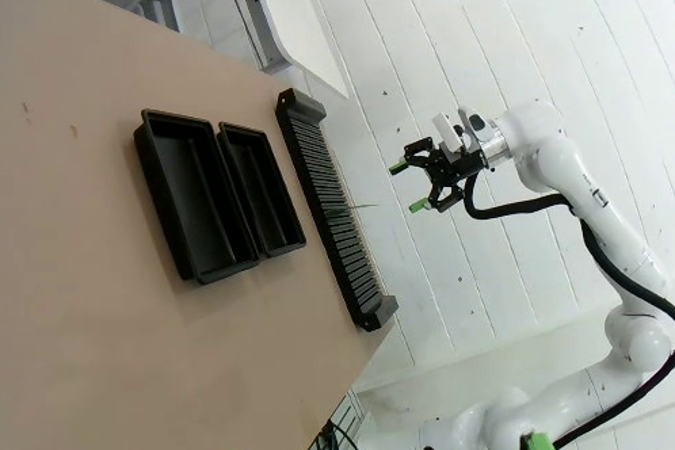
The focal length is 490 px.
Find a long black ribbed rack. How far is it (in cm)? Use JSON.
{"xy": [300, 111], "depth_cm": 87.8}
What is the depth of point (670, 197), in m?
1.87
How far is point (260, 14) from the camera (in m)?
1.05
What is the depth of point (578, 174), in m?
0.82
